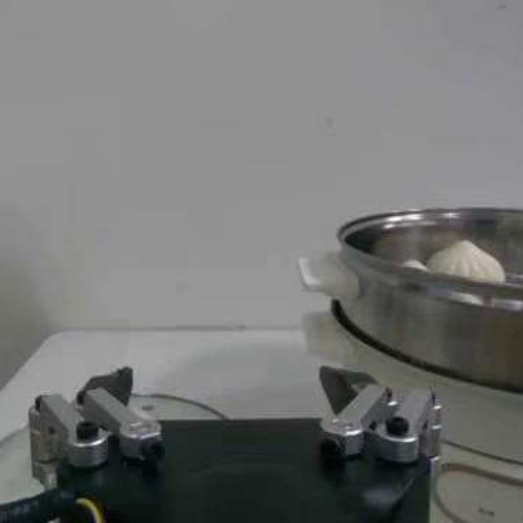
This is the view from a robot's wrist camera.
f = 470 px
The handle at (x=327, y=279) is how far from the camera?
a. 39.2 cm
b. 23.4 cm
a.

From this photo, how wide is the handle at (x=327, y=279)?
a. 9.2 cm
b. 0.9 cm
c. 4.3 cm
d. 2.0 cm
c.

